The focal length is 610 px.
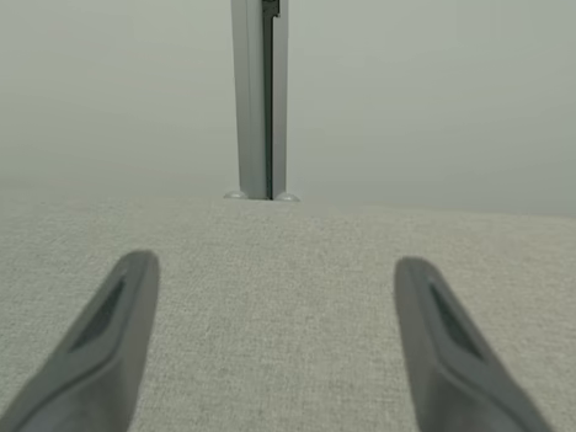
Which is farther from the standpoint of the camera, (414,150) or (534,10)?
(414,150)

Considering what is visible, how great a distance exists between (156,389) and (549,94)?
0.593 meters

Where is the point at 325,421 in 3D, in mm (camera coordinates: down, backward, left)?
(91, -265, -17)

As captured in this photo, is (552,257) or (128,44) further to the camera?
(128,44)

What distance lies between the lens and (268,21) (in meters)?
0.731

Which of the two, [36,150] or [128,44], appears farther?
[36,150]

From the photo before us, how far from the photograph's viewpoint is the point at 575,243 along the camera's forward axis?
43.3 cm

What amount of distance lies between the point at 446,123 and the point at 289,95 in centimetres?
19.3

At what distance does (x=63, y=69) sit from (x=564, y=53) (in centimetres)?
60.4

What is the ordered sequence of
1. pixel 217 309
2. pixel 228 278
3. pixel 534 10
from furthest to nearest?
pixel 534 10 → pixel 228 278 → pixel 217 309

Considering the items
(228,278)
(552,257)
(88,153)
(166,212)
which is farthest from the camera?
(88,153)

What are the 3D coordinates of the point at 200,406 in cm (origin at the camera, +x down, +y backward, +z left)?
(8.7, -27.3, 4.0)

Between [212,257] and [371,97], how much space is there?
0.406 metres

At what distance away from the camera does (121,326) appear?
0.089m

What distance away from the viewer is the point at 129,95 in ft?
2.559

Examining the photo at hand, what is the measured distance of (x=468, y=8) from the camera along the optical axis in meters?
0.675

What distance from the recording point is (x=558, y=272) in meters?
0.387

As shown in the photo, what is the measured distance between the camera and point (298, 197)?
80.6 centimetres

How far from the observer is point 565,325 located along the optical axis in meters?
0.330

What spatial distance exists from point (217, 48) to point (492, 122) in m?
0.341

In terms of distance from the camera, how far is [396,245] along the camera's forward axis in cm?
42.0

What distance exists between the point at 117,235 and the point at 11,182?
0.519 metres

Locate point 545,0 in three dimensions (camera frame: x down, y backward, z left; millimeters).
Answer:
(-232, -658, -277)
